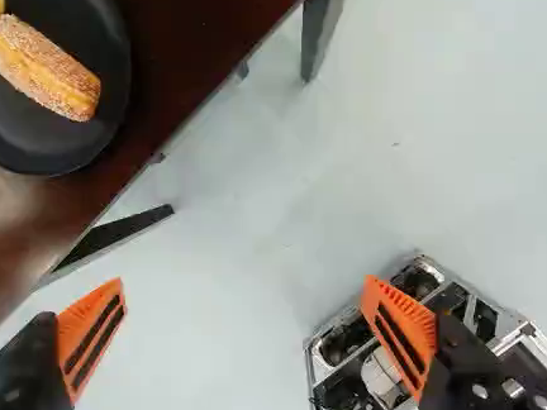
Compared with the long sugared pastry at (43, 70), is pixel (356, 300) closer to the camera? no
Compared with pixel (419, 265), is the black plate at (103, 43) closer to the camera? yes
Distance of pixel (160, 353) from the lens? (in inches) About 48.7 inches from the camera.
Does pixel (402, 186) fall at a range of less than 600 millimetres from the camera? no
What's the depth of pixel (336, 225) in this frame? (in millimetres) Somewhere near 1138 millimetres.
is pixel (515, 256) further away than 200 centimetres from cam no
